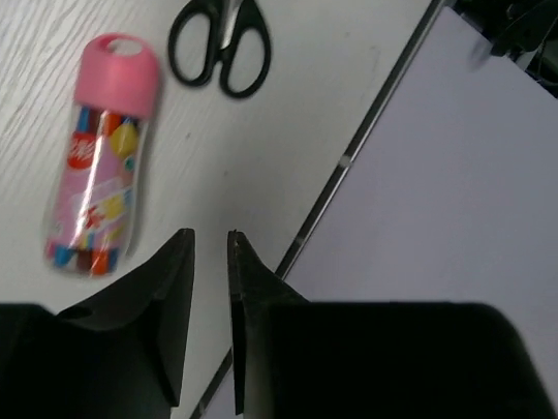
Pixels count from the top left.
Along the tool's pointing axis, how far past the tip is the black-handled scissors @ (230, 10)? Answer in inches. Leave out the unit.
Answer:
6
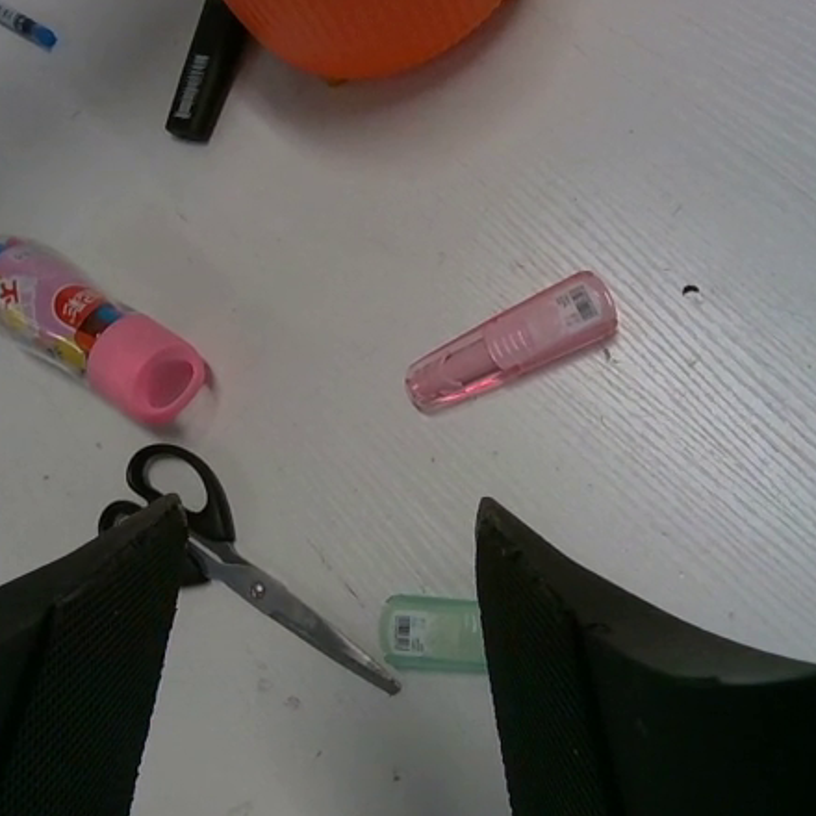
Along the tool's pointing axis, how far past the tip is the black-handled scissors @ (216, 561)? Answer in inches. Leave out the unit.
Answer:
3
